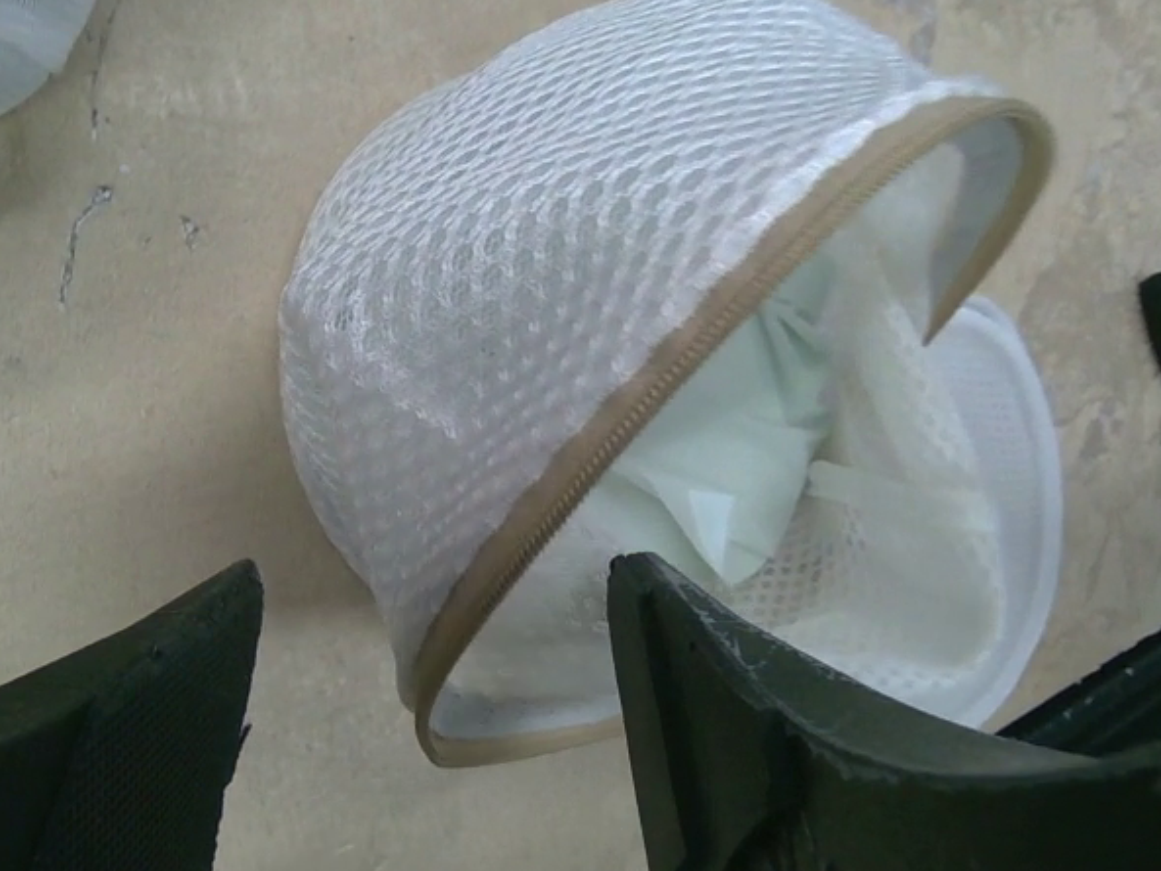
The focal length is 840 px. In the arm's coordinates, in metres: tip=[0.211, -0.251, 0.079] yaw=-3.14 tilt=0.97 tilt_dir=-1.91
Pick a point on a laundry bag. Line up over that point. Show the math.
Laundry bag: at (654, 241)
Where the gripper would land: (336, 544)
Offset right in the image ≈ 0.006 m
Offset up in the image ≈ 0.047 m
Image right, in the arm's axes = (cos(yaw), sin(yaw)) = (cos(-3.14), sin(-3.14)) = (-1.000, -0.002)
Image up, in the arm's axes = (-sin(yaw), cos(yaw)) = (0.002, -1.000)
Move = offset right * image right + offset up * image up = 0.006 * (-1.000, -0.002) + 0.047 * (0.002, -1.000) = (-0.006, -0.047) m
Goal = tip + move = (0.211, -0.251) + (-0.006, -0.047) = (0.205, -0.298) m
Distance to move = sqrt((-0.006)^2 + (-0.047)^2) = 0.047 m
Lined up to begin with (within 0.02 m)? 0.047 >= 0.02, so no
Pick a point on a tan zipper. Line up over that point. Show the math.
Tan zipper: at (897, 143)
Where the gripper would land: (336, 544)
Offset right in the image ≈ 0.031 m
Offset up in the image ≈ 0.058 m
Image right, in the arm's axes = (cos(yaw), sin(yaw)) = (cos(-3.14), sin(-3.14)) = (-1.000, -0.002)
Image up, in the arm's axes = (-sin(yaw), cos(yaw)) = (0.002, -1.000)
Move = offset right * image right + offset up * image up = 0.031 * (-1.000, -0.002) + 0.058 * (0.002, -1.000) = (-0.031, -0.058) m
Goal = tip + move = (0.211, -0.251) + (-0.031, -0.058) = (0.180, -0.309) m
Distance to move = sqrt((-0.031)^2 + (-0.058)^2) = 0.066 m
Lined up to begin with (within 0.02 m)? 0.066 >= 0.02, so no
